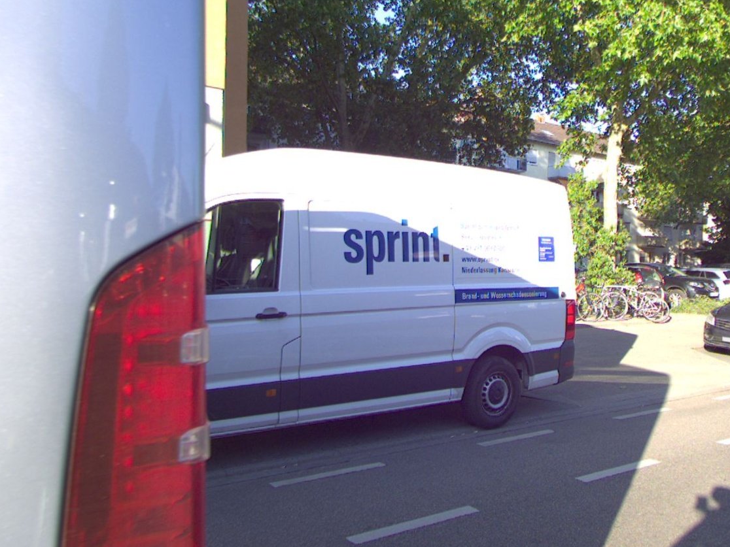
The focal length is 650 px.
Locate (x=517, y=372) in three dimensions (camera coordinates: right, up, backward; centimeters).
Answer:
(156, -97, -654)

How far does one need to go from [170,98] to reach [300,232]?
4048 millimetres

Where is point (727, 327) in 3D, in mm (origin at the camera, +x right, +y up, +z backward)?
(6429, -934, -11068)

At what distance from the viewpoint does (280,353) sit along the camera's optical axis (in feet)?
17.2

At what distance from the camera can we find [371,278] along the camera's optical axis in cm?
567

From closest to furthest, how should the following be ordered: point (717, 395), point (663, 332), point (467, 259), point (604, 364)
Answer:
1. point (467, 259)
2. point (717, 395)
3. point (604, 364)
4. point (663, 332)

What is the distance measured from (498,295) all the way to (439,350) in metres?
0.85

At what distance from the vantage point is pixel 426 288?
594 cm

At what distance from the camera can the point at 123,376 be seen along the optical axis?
464 centimetres

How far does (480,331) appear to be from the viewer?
628 centimetres

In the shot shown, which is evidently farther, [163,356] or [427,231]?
[427,231]

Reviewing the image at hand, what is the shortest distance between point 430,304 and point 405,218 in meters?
0.78

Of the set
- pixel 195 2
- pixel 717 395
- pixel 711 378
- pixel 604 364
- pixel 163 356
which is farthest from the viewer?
pixel 604 364

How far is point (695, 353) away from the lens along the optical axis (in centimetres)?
1094

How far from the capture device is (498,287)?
250 inches

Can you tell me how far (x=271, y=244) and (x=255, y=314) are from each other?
728 mm

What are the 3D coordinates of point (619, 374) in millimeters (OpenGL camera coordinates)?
(3696, -1407, -9171)

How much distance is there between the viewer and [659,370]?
9.40m

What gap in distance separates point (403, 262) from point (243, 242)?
151cm

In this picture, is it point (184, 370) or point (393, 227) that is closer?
point (184, 370)

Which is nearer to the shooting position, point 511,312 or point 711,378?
point 511,312

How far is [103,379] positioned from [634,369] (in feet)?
24.9

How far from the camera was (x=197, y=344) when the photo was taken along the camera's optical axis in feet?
16.1
